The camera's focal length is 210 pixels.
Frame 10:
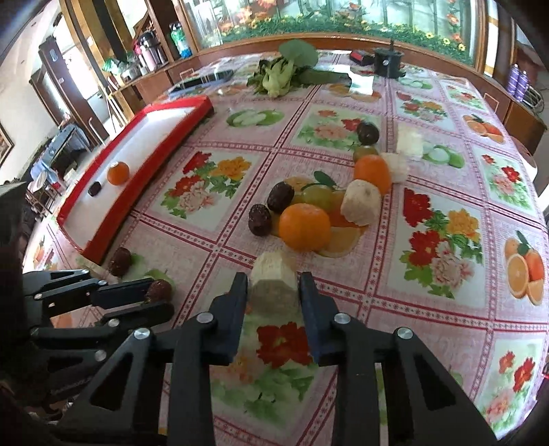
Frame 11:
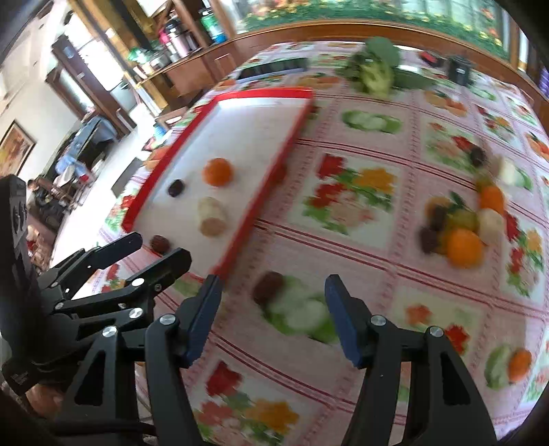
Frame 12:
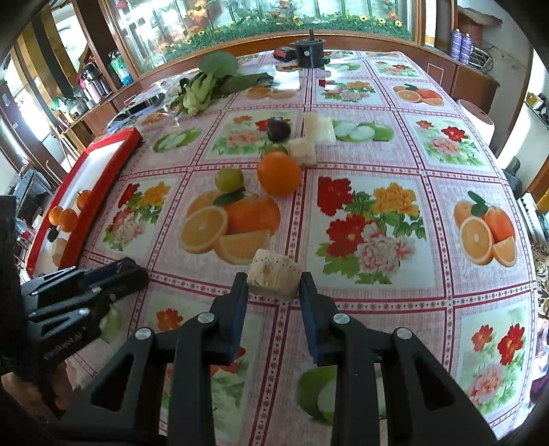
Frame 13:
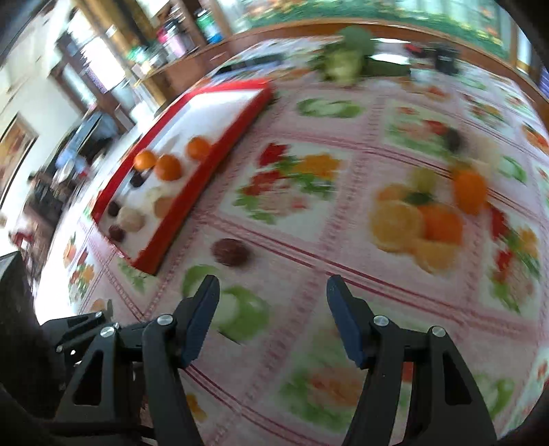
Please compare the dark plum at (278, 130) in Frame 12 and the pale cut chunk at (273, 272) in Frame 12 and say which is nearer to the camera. The pale cut chunk
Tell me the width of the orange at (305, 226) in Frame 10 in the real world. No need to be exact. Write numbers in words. Four centimetres
